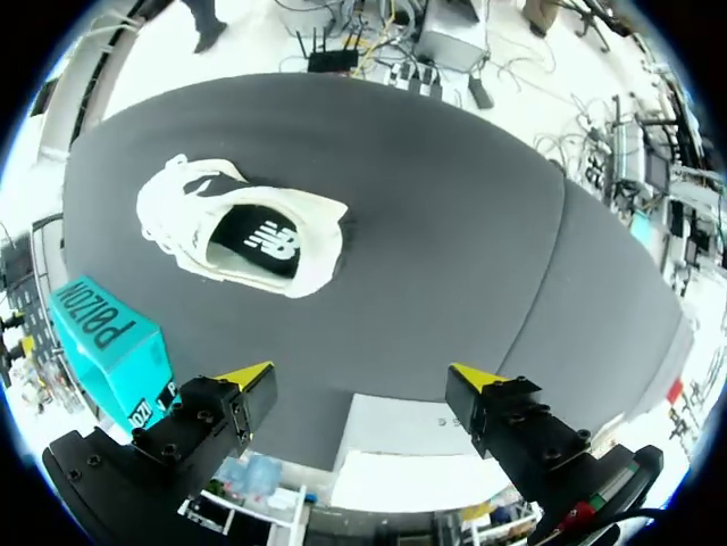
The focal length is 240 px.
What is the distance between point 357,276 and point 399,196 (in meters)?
0.101

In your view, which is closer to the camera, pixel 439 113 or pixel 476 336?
pixel 439 113

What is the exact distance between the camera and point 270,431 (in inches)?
15.07

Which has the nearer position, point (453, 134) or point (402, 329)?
point (453, 134)

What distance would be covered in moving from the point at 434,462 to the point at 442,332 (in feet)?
0.613

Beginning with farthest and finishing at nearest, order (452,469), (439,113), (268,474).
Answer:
(268,474)
(452,469)
(439,113)

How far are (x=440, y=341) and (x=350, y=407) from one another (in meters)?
0.178

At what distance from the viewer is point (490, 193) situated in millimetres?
235

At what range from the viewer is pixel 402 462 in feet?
0.808

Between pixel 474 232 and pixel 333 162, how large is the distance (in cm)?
17.5

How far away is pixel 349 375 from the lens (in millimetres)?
321

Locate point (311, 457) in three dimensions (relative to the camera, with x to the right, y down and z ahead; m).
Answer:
(-0.110, 0.387, 0.407)

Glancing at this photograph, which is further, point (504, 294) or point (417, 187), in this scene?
point (504, 294)

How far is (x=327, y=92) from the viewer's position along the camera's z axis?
20.3cm

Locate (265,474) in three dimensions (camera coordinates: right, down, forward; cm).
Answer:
(-86.6, 174.0, 147.1)

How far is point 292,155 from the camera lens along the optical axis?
0.230m

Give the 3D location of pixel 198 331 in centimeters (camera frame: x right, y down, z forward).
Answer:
(-26.4, 8.4, 31.4)

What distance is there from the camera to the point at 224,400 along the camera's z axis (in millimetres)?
62

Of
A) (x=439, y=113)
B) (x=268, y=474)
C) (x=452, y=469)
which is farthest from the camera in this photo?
(x=268, y=474)

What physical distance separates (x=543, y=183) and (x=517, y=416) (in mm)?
299

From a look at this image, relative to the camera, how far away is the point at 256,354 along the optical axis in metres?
0.318

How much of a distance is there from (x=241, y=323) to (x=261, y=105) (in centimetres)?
28.6

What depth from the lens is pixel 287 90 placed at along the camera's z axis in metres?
0.202
